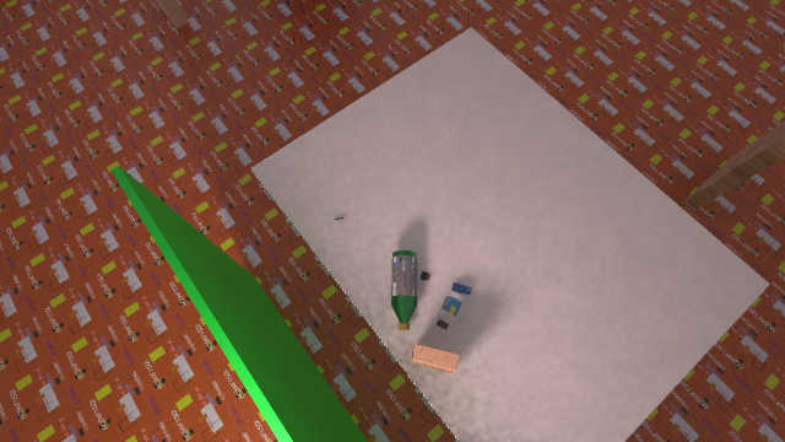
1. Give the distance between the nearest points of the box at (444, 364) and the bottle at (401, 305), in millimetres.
approximately 46 millimeters
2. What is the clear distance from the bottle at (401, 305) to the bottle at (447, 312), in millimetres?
approximately 60 millimeters
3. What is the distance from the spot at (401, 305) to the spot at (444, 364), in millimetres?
approximately 189 millimeters
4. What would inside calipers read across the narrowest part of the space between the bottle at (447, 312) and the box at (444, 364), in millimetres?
approximately 66 millimeters
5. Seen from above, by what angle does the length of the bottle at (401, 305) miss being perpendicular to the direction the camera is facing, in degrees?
approximately 89 deg
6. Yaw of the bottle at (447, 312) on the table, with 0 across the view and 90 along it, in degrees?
approximately 62 deg
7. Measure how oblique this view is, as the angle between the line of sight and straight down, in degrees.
approximately 22 deg
